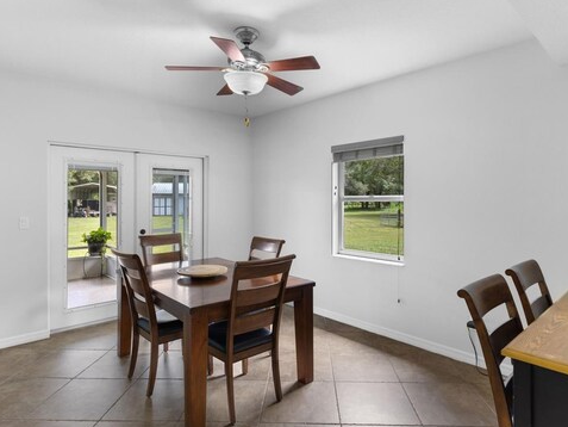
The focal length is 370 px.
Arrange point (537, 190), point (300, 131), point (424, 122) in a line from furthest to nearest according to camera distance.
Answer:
point (300, 131) > point (424, 122) > point (537, 190)

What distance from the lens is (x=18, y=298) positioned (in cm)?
350

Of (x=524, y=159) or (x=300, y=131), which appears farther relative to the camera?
(x=300, y=131)

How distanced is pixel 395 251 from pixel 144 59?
2.86 metres

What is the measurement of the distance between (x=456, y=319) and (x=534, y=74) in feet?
6.43

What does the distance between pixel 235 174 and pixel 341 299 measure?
2.17 metres

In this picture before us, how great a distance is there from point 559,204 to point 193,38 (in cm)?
283

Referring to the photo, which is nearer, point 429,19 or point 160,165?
point 429,19

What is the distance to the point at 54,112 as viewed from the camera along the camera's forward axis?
3.61 m

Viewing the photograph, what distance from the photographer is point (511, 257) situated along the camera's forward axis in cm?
273

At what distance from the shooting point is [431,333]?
321 centimetres

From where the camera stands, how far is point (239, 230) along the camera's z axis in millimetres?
5024

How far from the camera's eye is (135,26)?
2.47m

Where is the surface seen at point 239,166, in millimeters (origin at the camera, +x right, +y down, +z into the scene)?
(-595, -646, 5005)

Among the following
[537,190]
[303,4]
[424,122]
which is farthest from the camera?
[424,122]

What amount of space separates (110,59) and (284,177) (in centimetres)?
229

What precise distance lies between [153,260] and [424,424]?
2584mm

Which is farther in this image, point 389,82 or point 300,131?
point 300,131

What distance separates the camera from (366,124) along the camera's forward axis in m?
3.66

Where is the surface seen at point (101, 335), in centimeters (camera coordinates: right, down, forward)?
(-175, 117, 363)

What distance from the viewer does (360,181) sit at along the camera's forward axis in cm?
390

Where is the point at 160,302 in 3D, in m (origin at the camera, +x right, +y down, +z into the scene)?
(-0.79, 0.57, 2.41)

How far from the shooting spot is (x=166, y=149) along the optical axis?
4335 millimetres
